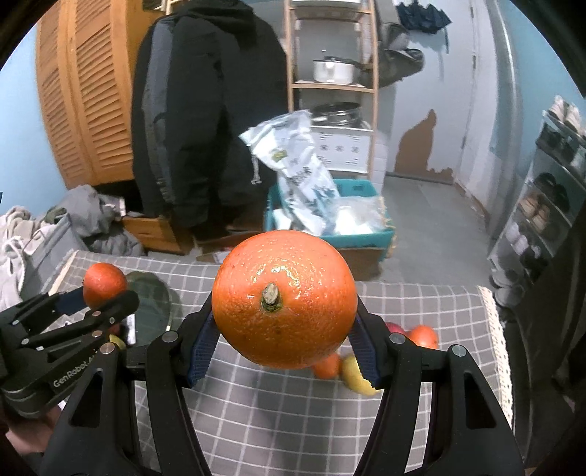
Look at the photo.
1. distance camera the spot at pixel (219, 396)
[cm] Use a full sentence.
From the viewpoint of this photo, the spot at pixel (219, 396) is 27.3 centimetres away.
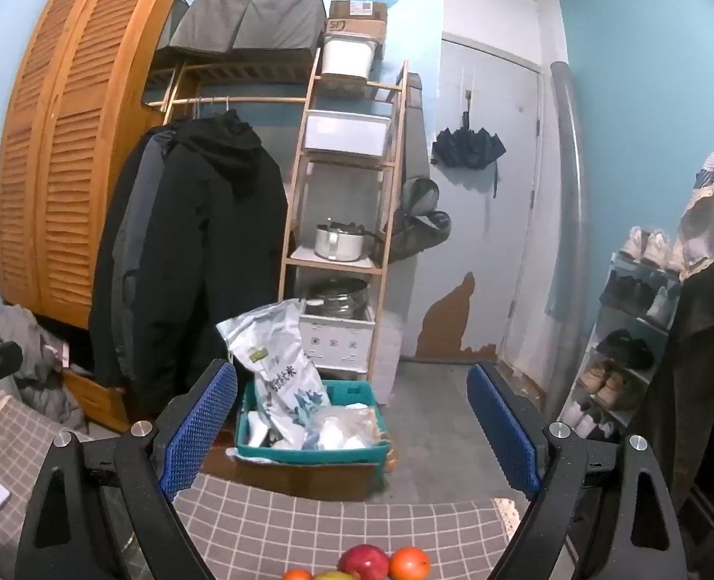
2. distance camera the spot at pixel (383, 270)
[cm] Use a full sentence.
From the viewpoint of this photo, the spot at pixel (383, 270) is 89.3 centimetres away.
